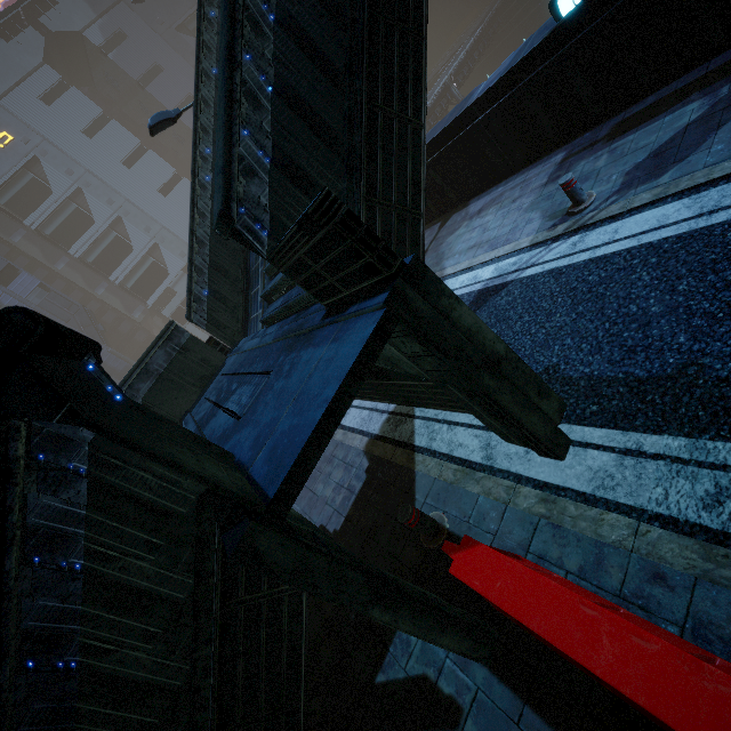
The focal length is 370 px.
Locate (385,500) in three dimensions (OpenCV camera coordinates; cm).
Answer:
(32, 214, 577)

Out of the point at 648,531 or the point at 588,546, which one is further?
the point at 588,546

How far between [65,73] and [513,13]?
70.2 metres

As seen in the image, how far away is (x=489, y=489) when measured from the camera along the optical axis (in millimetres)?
4453

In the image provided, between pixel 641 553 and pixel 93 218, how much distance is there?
72.6 m

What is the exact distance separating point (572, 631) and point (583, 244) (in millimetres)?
5456

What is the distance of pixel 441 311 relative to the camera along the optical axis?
1894 millimetres

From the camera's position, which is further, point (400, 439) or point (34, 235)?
point (34, 235)

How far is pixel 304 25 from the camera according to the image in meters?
2.60

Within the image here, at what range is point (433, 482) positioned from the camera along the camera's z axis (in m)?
5.20

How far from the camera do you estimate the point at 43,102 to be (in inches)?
2089

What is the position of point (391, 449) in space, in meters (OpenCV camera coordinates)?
(0.46, 1.49, 6.50)

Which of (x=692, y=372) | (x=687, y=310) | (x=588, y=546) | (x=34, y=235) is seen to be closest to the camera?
(x=588, y=546)

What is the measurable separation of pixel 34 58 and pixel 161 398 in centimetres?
7805

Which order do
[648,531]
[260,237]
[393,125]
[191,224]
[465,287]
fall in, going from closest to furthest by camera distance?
1. [260,237]
2. [393,125]
3. [648,531]
4. [191,224]
5. [465,287]

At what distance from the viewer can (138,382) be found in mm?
5797

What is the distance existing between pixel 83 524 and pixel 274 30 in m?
3.30

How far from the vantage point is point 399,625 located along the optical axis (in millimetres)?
1725

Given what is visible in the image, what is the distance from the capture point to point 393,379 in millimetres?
3266

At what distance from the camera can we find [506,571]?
2771 mm

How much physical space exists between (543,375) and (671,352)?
4.53 feet

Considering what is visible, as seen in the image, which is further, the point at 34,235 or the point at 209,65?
the point at 34,235

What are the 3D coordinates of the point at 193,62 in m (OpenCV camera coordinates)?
(-29.31, -51.70, 62.31)
